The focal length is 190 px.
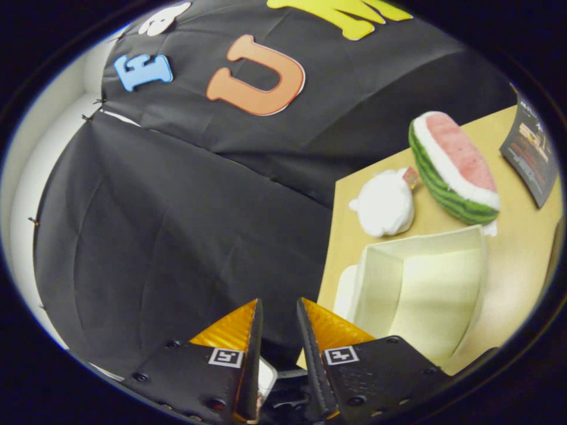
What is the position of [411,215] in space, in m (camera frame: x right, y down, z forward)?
(0.295, 0.005, 0.365)

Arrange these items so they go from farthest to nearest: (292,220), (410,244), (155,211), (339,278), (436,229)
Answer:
(292,220)
(155,211)
(339,278)
(436,229)
(410,244)

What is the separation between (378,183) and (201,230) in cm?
74.1

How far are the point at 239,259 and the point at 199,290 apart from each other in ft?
0.884

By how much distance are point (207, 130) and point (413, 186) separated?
81.6 cm

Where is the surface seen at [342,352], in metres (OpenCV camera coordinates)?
(0.027, 0.072, 0.059)

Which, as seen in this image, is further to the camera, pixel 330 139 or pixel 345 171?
pixel 345 171

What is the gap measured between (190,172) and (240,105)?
0.427 metres

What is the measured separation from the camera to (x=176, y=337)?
64.4 cm

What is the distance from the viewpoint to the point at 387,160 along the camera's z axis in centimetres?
56.3

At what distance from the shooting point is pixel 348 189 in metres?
0.685

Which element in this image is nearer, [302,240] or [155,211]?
[155,211]

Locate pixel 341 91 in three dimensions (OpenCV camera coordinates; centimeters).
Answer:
(17.3, -41.9, 44.1)

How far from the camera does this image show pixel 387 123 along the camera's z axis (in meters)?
0.487

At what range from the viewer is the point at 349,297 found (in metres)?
0.456

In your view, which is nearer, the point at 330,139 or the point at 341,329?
the point at 341,329

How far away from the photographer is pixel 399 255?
32.6cm

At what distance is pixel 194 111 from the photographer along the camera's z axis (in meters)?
0.639

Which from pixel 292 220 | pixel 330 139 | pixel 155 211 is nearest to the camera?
pixel 330 139

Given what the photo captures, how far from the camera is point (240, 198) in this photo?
2.907 feet

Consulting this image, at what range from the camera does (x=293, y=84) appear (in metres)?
0.461

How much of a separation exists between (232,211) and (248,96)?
57.8 centimetres

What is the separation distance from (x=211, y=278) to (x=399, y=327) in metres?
0.795
